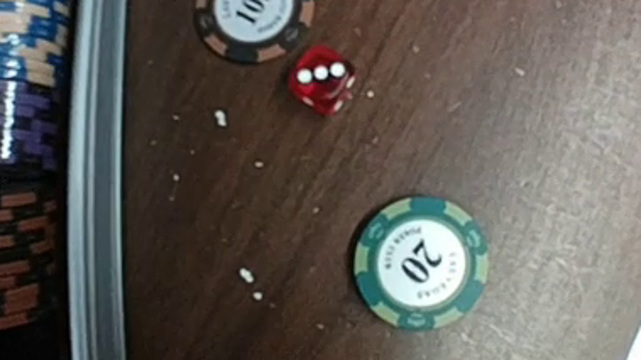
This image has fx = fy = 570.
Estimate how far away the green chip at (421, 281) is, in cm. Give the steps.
Real size ≈ 3.9 cm
Edges: (421, 196), (421, 328)
Apparent size = 328 - 196 = 132 px
Distance = focal length * real size / apparent size = 570 * 3.9 / 132 = 16.8 cm
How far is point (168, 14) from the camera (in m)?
0.190
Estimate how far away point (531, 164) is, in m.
0.169
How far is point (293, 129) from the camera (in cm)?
17.8
